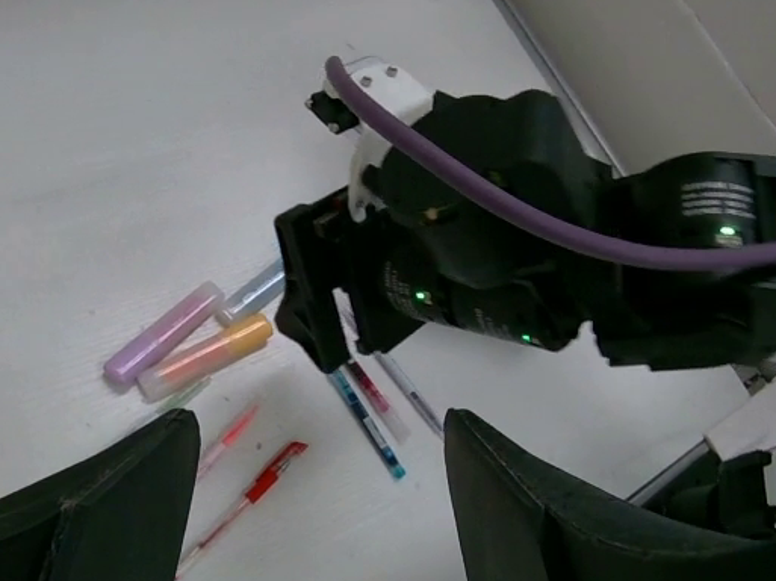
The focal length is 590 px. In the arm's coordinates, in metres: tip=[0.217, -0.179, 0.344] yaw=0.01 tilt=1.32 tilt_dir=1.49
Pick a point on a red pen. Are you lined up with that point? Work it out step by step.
Red pen: pixel (280, 463)
Where the gripper would land if lowered straight down: (190, 548)
Offset right in the picture ≈ 0.064 m
Offset up in the picture ≈ 0.066 m
Picture right, in the arm's axes = (cos(yaw), sin(yaw)) = (cos(0.01), sin(0.01)) = (1.000, 0.010)
Picture up, in the arm's axes = (-sin(yaw), cos(yaw)) = (-0.010, 1.000)
Move = offset right × picture right + offset up × picture up = 0.064 × (1.000, 0.010) + 0.066 × (-0.010, 1.000) = (0.063, 0.067) m
New position = tip + move = (0.217, -0.179) + (0.063, 0.067) = (0.280, -0.112) m
Length of the move = √(0.063² + 0.067²) = 0.092 m
Lined up (within 0.02 m)? 0.092 ≥ 0.02, so no
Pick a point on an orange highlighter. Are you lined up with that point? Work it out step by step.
Orange highlighter: pixel (250, 335)
Where the gripper would land if lowered straight down: (190, 548)
Offset right in the picture ≈ 0.030 m
Offset up in the picture ≈ 0.170 m
Picture right, in the arm's axes = (cos(yaw), sin(yaw)) = (cos(0.01), sin(0.01)) = (1.000, 0.010)
Picture up, in the arm's axes = (-sin(yaw), cos(yaw)) = (-0.010, 1.000)
Move = offset right × picture right + offset up × picture up = 0.030 × (1.000, 0.010) + 0.170 × (-0.010, 1.000) = (0.028, 0.170) m
New position = tip + move = (0.217, -0.179) + (0.028, 0.170) = (0.245, -0.009) m
Length of the move = √(0.028² + 0.170²) = 0.172 m
Lined up (within 0.02 m)? 0.172 ≥ 0.02, so no
